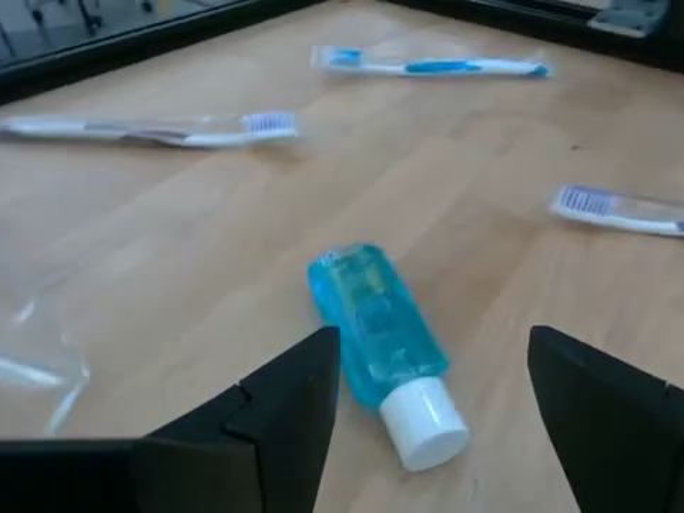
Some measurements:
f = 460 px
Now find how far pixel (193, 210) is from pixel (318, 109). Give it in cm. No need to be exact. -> approx 13cm
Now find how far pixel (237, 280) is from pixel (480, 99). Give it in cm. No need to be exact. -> approx 24cm
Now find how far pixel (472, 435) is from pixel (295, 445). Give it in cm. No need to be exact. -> approx 10cm
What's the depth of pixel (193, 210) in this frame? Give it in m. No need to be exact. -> 0.25m.
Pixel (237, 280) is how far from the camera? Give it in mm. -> It's 208mm away.
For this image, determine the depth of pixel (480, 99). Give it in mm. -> Pixel (480, 99) sits about 339mm away.
